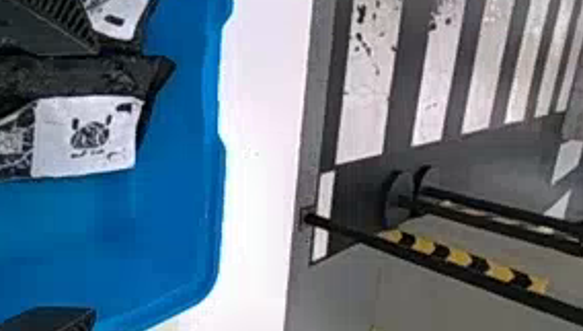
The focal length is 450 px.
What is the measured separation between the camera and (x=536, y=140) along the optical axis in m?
4.839

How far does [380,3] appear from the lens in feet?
6.426

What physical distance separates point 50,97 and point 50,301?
13.3cm

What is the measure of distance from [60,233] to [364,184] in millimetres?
1986

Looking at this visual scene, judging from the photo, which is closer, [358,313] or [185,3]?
[185,3]

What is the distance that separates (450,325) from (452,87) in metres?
1.396

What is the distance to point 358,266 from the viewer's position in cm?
235.2

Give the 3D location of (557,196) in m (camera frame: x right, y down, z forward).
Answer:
(3.861, 0.457, 6.728)

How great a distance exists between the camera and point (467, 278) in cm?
147.3

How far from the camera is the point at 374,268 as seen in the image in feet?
8.183

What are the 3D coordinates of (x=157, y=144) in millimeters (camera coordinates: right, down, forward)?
(-100, -15, 324)

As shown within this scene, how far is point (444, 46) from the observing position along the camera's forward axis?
2.557 metres

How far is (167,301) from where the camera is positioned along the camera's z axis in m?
0.305

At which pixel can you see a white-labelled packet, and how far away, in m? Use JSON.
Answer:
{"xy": [87, 136], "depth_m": 0.255}

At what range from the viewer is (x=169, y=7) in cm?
29.5

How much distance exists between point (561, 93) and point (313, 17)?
4.620m

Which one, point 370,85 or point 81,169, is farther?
point 370,85

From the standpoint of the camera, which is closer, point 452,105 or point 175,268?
point 175,268
